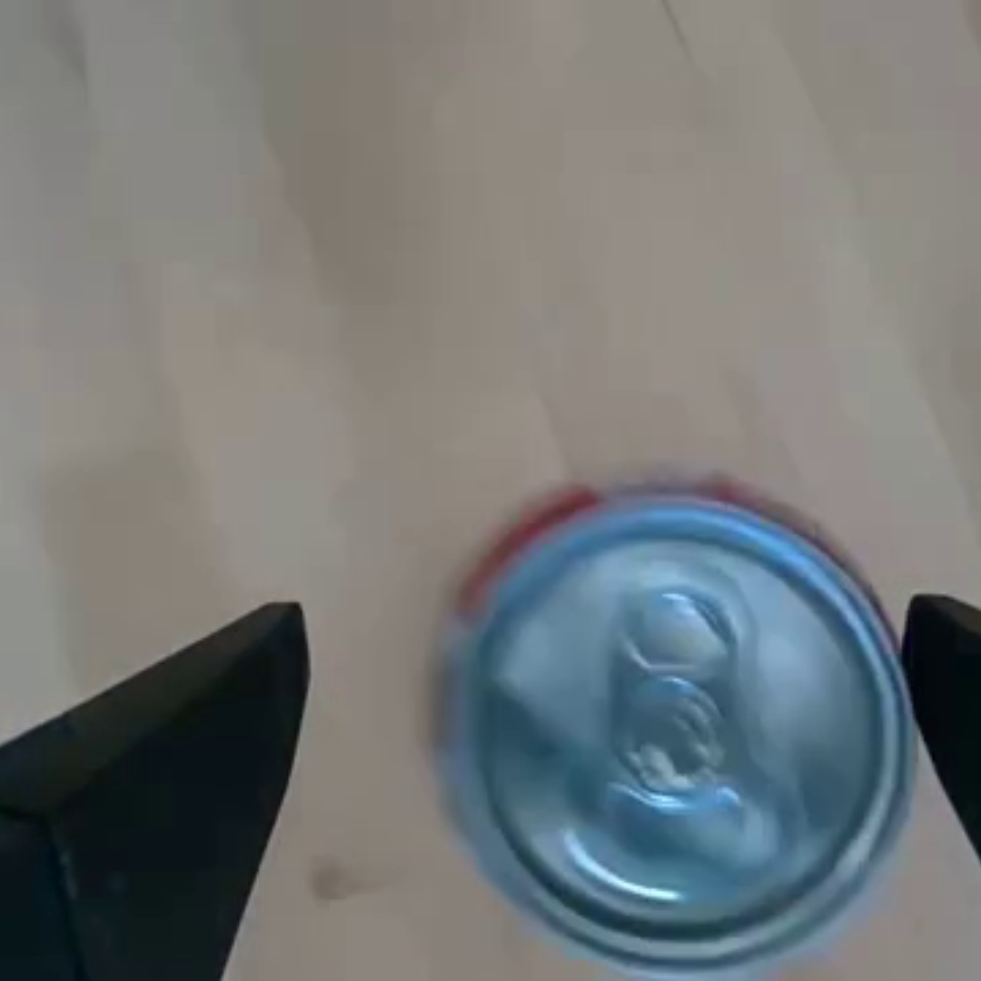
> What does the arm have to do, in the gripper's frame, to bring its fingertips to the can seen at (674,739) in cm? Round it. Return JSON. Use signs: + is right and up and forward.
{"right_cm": 2, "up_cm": -7, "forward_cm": 8}
